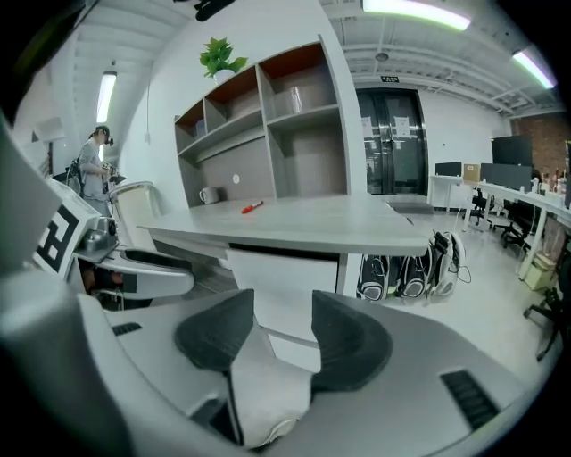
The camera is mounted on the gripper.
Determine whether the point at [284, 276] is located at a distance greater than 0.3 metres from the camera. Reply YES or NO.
NO.

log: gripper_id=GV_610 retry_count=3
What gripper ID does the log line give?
The gripper ID is GV_610.

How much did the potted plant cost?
Can't tell from the photo.

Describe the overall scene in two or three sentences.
This is a fisheye view of a bright indoor workspace, with gripper jaws in the foreground facing a pale desk with a shelf unit above it. A mug and a red item are on the desk, and a green plant sits on top of the shelves. A person stands off to the left, while more desks with monitors and chairs are on the right.

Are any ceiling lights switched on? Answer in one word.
Yes

